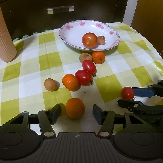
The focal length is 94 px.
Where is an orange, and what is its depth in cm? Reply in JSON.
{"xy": [74, 108], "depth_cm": 14.1}
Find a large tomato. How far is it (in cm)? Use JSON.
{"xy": [89, 40], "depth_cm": 22.1}
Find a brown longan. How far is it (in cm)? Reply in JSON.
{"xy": [101, 40], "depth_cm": 24.0}
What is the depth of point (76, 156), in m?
0.041
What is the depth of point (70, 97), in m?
0.184
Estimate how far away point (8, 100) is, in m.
0.169
